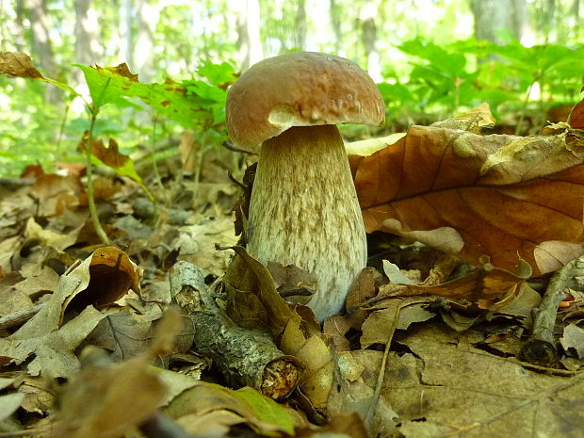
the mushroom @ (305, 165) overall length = 5 inches
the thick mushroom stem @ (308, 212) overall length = 3 inches
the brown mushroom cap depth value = 9 inches
